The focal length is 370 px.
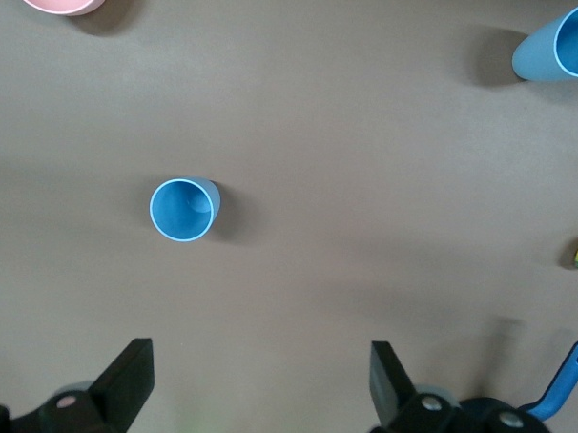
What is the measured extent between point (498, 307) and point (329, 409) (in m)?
0.330

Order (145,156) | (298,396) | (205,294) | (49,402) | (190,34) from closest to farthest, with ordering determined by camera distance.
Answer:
(49,402), (190,34), (145,156), (205,294), (298,396)

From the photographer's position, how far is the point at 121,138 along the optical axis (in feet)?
1.755

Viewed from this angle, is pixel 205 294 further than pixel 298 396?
No

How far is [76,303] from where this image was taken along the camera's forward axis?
0.596m

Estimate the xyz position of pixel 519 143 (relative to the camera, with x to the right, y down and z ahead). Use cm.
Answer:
(33.4, -10.6, 52.9)

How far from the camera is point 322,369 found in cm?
61.8

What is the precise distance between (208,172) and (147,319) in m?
0.266

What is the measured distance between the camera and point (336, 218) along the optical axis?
55.9cm

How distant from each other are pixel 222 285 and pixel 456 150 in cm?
40.8

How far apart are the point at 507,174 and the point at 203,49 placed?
1.551 feet

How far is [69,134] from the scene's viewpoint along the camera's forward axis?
0.534m

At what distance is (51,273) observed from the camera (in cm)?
58.4

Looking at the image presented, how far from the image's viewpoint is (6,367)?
2.048ft

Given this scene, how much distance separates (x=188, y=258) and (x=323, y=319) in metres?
0.237

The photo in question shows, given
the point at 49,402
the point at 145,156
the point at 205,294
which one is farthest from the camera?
the point at 205,294

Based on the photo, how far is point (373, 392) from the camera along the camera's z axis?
0.141 metres

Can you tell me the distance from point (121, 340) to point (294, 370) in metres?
0.292

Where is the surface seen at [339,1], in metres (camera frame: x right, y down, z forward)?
(0.067, -0.288, 0.489)

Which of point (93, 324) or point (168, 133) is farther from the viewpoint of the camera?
point (93, 324)

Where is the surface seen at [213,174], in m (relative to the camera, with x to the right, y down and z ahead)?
(-0.112, -0.063, 0.546)

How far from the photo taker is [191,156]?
540 mm
